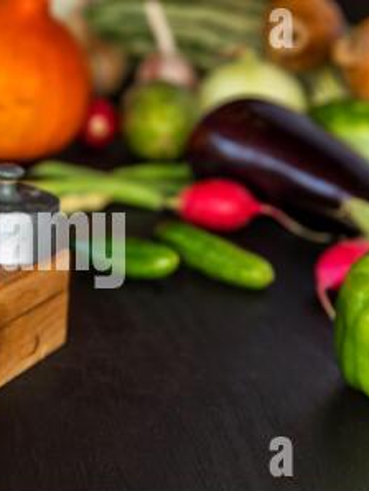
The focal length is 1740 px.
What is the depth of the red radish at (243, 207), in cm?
124.8
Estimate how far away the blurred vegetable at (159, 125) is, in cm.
140.6
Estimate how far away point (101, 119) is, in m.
1.44
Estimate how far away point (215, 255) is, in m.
1.15
